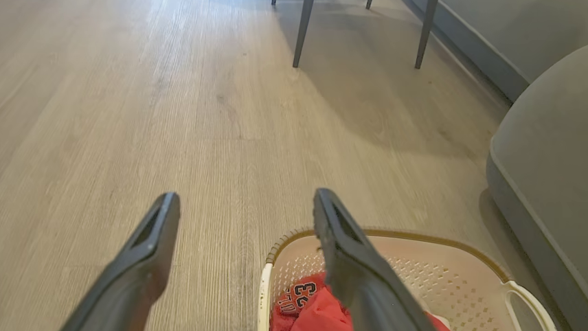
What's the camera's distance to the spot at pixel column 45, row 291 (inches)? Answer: 18.4
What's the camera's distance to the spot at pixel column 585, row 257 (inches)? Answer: 18.4
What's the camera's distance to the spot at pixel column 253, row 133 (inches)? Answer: 30.5
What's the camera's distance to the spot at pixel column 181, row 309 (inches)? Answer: 19.0
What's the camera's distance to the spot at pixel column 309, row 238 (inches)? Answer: 17.2
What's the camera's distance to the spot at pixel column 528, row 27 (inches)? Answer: 34.9
